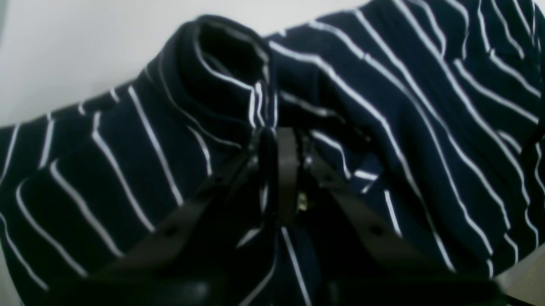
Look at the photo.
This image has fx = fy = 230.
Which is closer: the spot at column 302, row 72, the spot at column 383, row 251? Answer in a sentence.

Of the spot at column 302, row 72 and the spot at column 383, row 251, the camera is closer to the spot at column 383, row 251.

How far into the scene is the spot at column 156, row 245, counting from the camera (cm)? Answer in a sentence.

The spot at column 156, row 245 sits 5.7 cm from the camera.

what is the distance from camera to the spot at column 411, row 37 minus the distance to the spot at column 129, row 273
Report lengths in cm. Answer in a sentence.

Along the viewing axis, the spot at column 411, row 37 lies beyond the spot at column 129, row 273 by 12.7 cm.

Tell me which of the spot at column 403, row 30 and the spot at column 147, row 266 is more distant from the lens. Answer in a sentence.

Comparing the spot at column 147, row 266 and the spot at column 403, row 30, the more distant object is the spot at column 403, row 30.

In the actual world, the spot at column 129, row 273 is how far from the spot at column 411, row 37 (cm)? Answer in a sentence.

The distance from the spot at column 129, row 273 to the spot at column 411, row 37 is 21.9 cm.

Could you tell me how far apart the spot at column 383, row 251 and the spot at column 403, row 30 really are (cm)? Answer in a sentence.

A string stretched from the spot at column 383, row 251 to the spot at column 403, row 30 would measure 18.4 cm.

